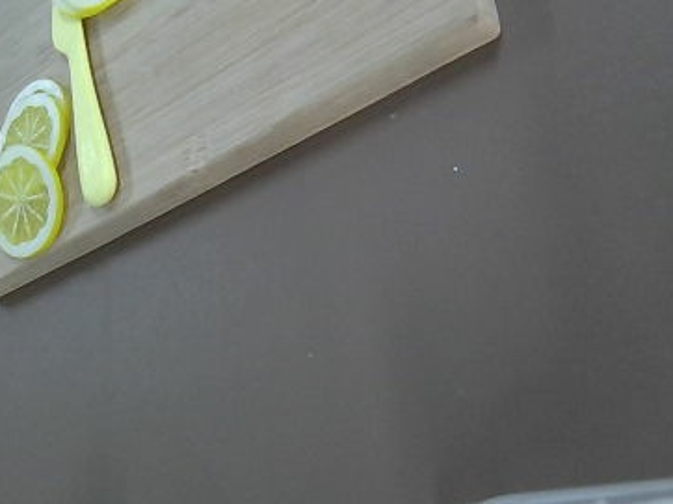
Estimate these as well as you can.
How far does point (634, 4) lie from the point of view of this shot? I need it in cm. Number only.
30.0

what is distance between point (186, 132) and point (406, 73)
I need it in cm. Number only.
11.3

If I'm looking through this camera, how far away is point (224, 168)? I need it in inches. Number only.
15.3

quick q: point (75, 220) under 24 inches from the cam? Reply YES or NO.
YES.

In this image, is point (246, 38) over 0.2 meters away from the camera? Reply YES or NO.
YES.

